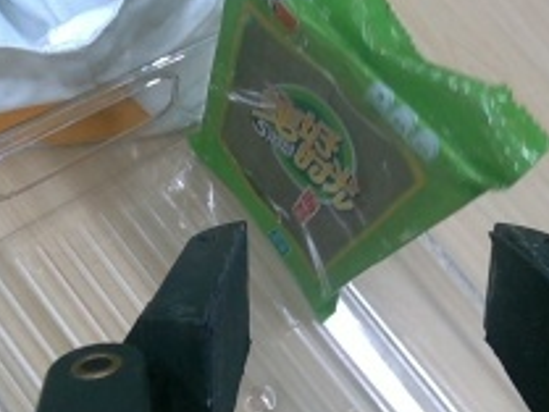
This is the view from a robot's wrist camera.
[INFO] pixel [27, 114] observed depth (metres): 0.263
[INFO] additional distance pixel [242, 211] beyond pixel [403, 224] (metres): 0.103
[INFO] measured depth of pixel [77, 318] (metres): 0.258
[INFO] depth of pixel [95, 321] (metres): 0.259
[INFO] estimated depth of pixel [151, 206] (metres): 0.287
